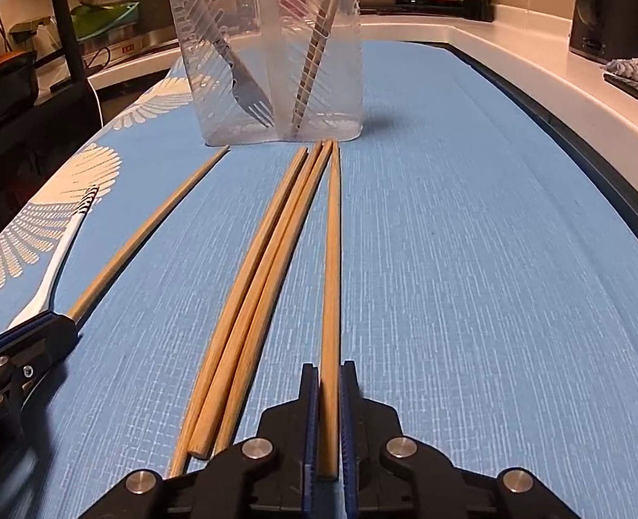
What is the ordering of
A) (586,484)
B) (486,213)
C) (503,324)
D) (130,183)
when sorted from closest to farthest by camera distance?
(586,484) → (503,324) → (486,213) → (130,183)

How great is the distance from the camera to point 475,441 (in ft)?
0.343

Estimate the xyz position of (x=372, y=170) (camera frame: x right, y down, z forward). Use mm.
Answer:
(36, -60, 245)

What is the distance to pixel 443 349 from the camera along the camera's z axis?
0.134 meters

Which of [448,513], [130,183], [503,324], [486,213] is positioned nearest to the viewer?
[448,513]

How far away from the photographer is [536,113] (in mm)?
325

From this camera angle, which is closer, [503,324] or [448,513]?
[448,513]

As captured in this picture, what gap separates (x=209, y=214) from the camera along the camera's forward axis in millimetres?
223

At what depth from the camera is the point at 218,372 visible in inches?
5.18

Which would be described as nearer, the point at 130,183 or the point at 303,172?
the point at 303,172

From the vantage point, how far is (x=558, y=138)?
283 mm

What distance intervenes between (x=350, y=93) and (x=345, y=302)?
0.185 meters

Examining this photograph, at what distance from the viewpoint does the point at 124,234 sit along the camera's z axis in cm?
22.2

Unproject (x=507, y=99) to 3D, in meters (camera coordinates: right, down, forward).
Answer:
(0.217, -0.189, 0.370)

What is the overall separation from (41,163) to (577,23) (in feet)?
3.900

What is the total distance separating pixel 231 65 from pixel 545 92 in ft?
0.950

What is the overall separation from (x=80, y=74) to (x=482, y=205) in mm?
891

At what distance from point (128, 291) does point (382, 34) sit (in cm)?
68.1

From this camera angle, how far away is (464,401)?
116 mm

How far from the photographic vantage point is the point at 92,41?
0.921 metres

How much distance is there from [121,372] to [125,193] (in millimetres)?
179

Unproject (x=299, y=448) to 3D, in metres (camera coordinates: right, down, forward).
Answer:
(-0.005, 0.043, 0.079)

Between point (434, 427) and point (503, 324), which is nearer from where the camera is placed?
point (434, 427)
